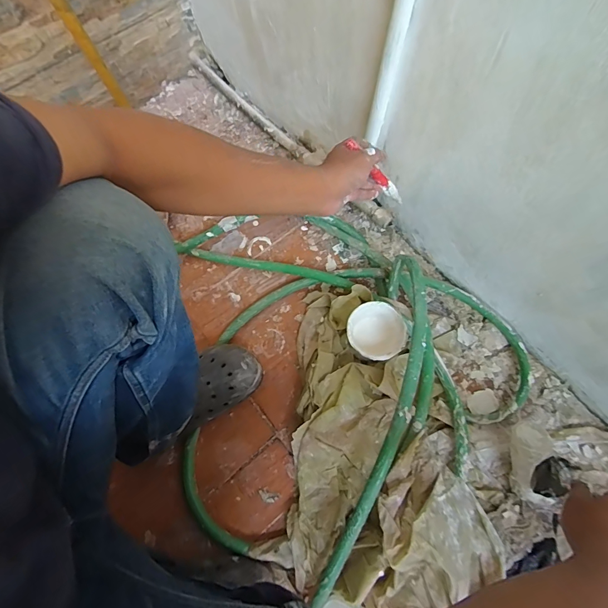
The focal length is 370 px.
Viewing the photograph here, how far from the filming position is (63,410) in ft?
0.97

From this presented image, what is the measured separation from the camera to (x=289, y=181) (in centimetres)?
41.0

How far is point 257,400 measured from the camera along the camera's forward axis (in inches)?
25.93

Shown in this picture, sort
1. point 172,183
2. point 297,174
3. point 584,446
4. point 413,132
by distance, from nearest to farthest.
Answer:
1. point 172,183
2. point 297,174
3. point 413,132
4. point 584,446

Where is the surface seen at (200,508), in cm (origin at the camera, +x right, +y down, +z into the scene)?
(-16.5, 32.6, 58.6)

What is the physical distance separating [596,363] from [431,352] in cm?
23.8

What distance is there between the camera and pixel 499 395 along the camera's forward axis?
0.65 m

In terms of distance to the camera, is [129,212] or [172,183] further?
[172,183]

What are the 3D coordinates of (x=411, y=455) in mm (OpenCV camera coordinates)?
(162, 229, 553)

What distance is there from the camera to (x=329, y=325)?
0.68 m

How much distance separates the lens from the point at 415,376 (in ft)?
1.67

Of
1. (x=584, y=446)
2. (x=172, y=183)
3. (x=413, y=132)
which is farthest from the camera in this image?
(x=584, y=446)

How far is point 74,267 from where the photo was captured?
0.24 metres

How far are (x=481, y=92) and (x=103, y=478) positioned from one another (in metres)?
0.64

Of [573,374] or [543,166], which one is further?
[573,374]

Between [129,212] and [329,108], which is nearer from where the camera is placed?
[129,212]

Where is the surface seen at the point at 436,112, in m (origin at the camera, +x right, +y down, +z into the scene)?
(0.179, -0.258, 0.494)

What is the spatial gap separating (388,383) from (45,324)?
0.48m

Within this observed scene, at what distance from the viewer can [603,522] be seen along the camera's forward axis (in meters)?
0.36

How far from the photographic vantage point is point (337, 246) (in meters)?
0.76

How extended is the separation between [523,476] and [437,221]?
41.2 centimetres

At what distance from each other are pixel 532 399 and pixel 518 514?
7.62 inches

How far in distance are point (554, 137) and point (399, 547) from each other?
525 mm
